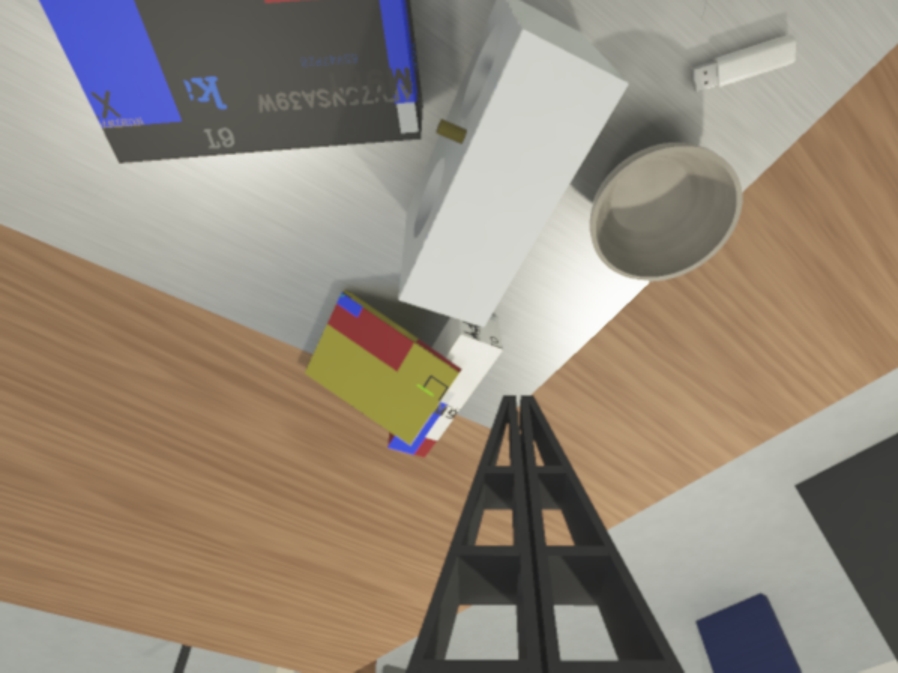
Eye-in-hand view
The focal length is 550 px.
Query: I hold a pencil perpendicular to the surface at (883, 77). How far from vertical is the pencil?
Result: 0°
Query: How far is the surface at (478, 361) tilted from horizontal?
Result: 0°
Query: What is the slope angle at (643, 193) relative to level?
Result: 0°
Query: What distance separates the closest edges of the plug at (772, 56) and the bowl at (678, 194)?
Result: 28mm
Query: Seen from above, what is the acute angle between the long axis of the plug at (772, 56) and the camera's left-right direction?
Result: 19°
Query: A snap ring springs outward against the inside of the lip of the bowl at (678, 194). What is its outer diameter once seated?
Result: 79mm
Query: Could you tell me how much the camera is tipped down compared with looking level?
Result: 49°
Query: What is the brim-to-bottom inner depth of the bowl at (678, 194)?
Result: 28mm
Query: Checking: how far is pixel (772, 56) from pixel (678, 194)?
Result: 84mm
